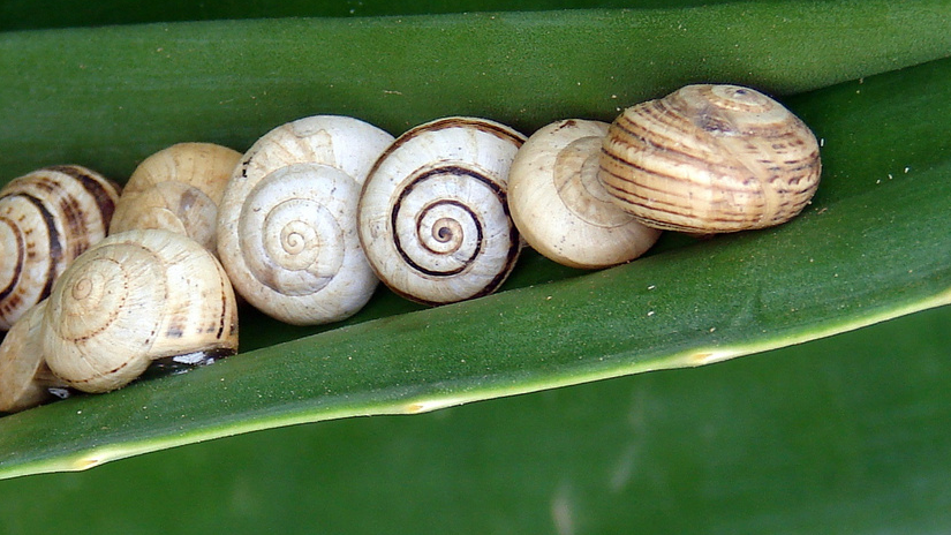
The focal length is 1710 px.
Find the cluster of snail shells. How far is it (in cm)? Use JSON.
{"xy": [193, 245], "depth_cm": 15.1}
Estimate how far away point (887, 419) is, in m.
0.175
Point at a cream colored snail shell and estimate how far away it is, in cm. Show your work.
Pixel: (710, 160)
Edge pixels: (602, 158), (820, 161)
Size in pixels = sqrt((820 - 602)**2 + (161 - 158)**2) = 218 px
Actual size ~ 1.7 cm
Depth = focal length * actual size / size in pixels = 1710 * 1.7 / 218 = 13.3 cm
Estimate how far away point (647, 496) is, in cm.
17.9
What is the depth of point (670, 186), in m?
0.135
